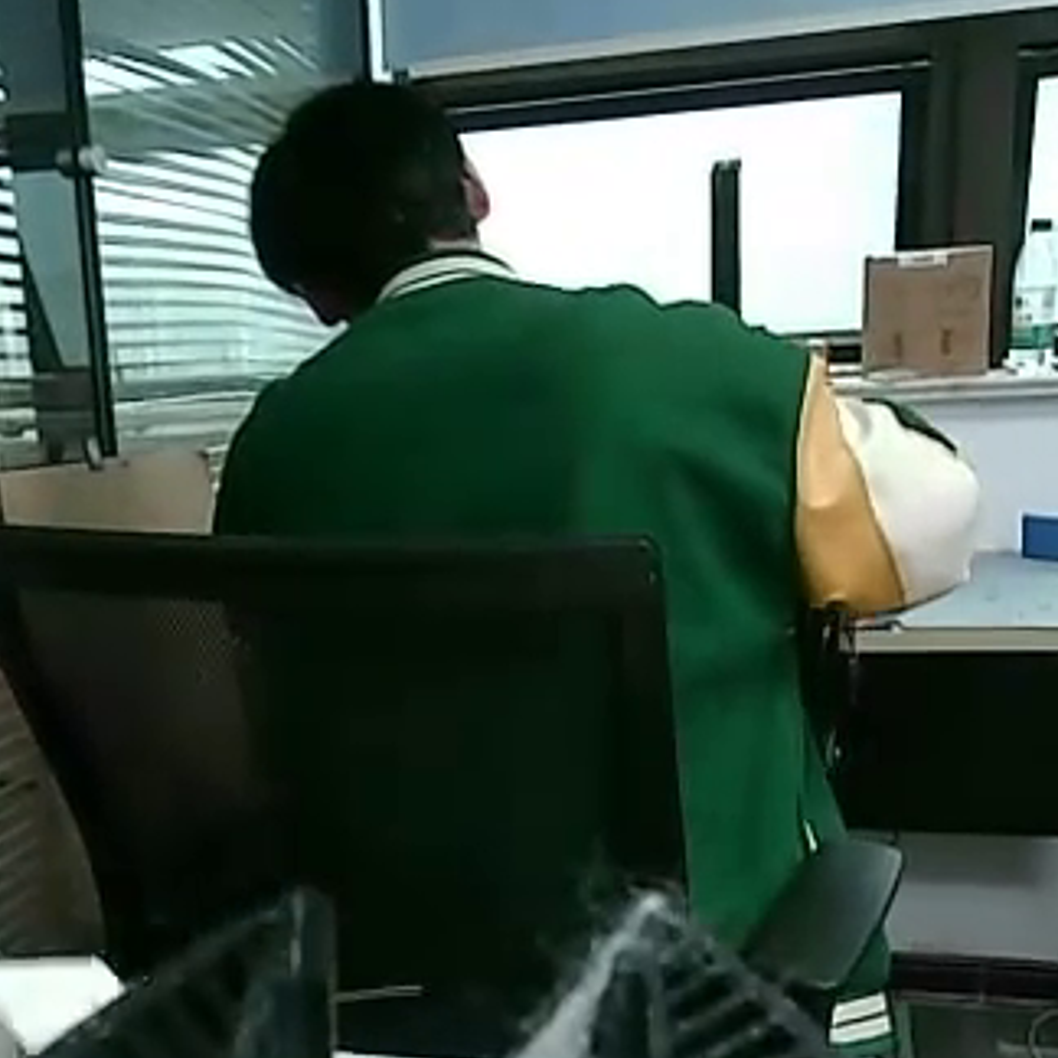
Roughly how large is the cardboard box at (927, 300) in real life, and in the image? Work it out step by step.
Physical size ≈ 15.3 cm
Edges: (927, 253), (927, 373)
Size in the image = 373 - 253 = 120 px
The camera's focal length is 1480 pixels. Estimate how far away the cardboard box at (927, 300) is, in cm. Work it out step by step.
Distance = focal length × physical size / size in the image = 1480 × 15.3 / 120 = 188.7 cm
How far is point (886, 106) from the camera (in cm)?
208.2
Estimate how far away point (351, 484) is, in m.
0.950
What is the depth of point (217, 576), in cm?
81.9
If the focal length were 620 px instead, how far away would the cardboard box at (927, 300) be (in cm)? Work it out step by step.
Distance = focal length × physical size / size in the image = 620 × 15.3 / 120 = 79.0 cm
